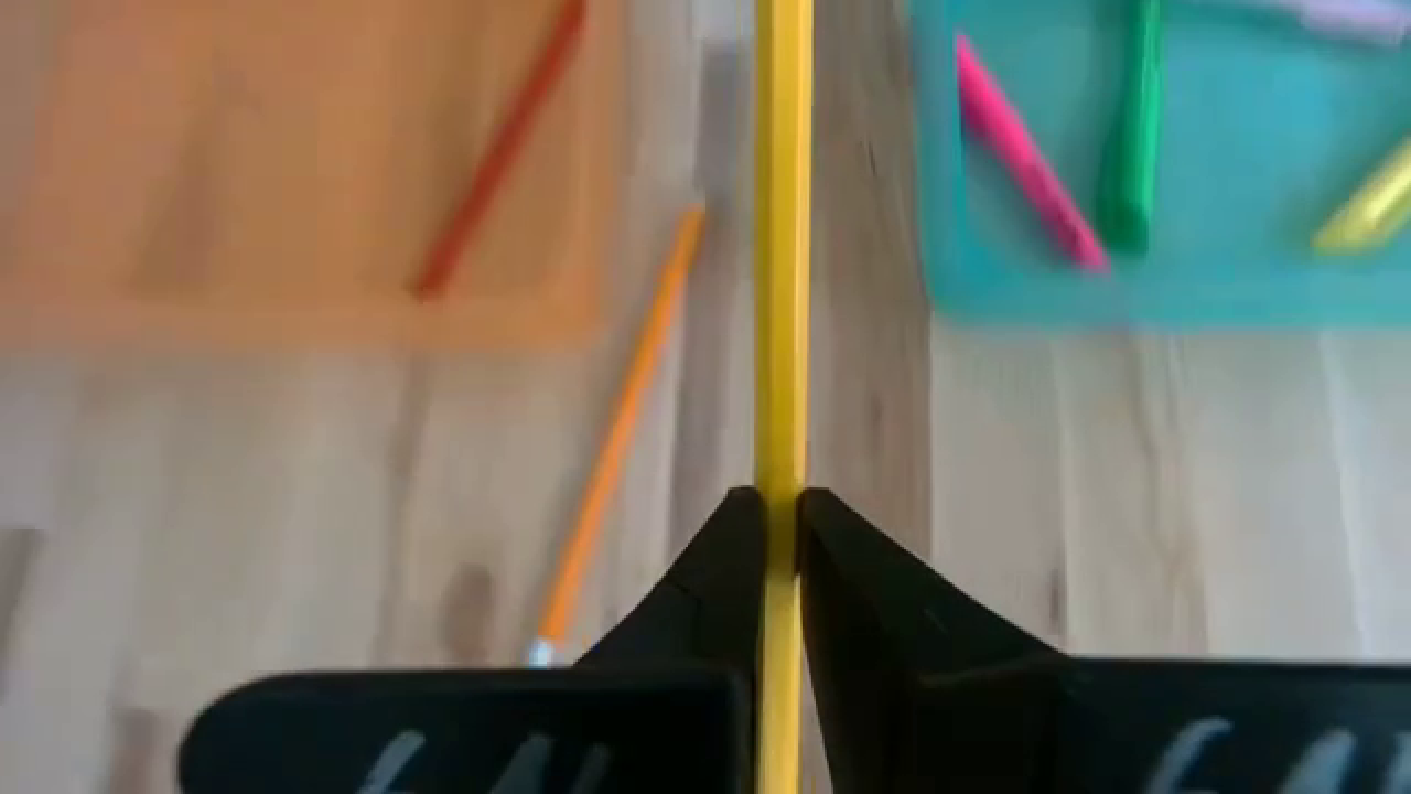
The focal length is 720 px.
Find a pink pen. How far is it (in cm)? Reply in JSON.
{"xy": [986, 111], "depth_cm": 26.5}
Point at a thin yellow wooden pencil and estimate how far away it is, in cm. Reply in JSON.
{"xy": [781, 283], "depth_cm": 9.6}
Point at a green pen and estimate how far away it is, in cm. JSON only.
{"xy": [1129, 157], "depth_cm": 25.6}
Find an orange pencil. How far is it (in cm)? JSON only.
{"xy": [576, 559], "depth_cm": 23.9}
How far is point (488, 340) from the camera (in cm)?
26.0
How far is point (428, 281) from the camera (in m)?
0.265
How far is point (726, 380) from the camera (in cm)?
25.6
